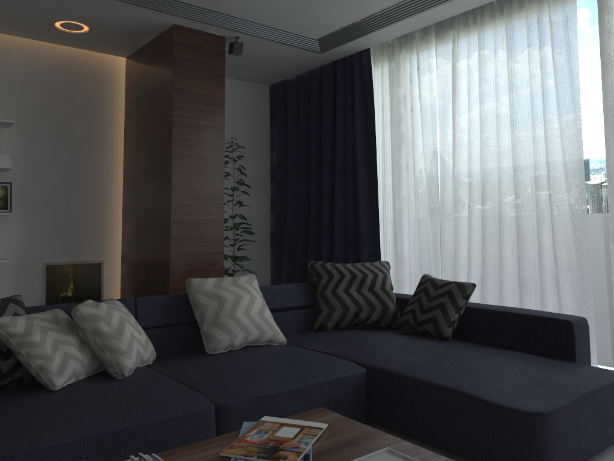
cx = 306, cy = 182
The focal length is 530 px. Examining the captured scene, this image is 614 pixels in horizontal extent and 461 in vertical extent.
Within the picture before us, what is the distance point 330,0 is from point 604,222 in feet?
7.55

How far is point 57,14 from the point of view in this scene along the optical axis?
390cm

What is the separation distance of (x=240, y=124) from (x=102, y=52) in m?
1.53

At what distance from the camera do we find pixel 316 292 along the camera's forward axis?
3513mm

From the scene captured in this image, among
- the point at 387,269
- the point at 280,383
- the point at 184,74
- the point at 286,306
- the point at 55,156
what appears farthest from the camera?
the point at 55,156

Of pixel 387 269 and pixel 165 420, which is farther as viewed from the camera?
pixel 387 269

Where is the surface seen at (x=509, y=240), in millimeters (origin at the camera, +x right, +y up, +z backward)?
(1409, -398, -3687)

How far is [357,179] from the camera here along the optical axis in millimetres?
4720

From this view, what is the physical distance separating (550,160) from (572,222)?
0.41 meters

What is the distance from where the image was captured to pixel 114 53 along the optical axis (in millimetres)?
4775

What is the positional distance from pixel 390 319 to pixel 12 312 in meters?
2.15

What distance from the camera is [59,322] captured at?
7.77ft

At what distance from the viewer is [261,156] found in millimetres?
5784

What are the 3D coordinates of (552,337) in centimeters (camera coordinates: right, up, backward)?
(127, -80, -274)

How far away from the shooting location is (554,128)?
346 cm

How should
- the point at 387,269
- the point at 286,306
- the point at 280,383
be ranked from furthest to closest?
the point at 387,269 > the point at 286,306 > the point at 280,383

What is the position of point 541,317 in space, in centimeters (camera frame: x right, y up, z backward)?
(124, -71, -280)

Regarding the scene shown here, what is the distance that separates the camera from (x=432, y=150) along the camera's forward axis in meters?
4.22

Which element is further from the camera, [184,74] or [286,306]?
[184,74]

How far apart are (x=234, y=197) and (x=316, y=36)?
196 cm

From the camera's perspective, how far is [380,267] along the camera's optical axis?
3.64 metres

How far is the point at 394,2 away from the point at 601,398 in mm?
2719

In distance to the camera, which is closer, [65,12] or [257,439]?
[257,439]
